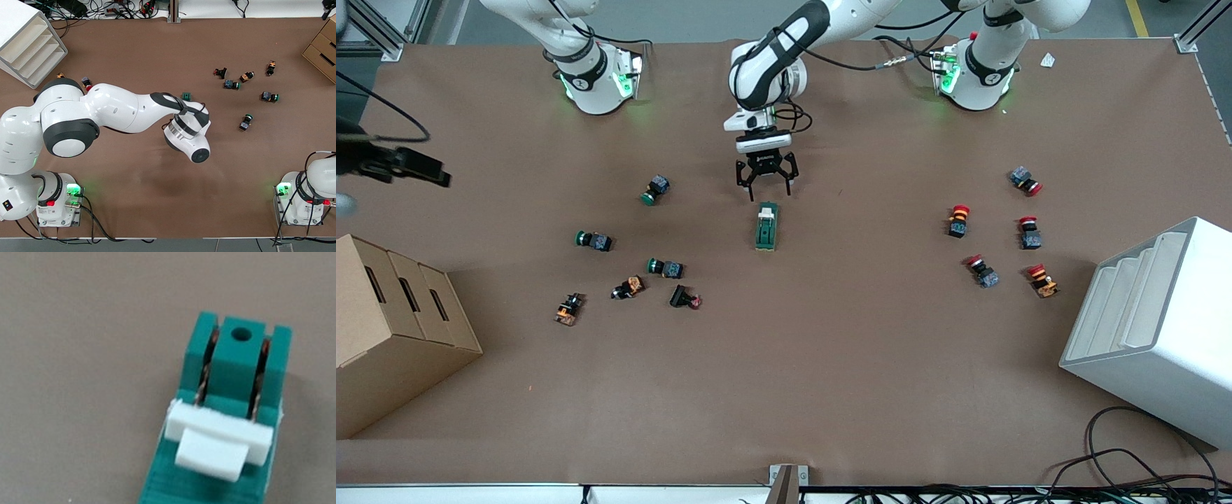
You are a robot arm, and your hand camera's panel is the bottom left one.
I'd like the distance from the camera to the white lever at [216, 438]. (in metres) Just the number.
0.165
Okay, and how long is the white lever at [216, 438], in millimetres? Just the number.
38
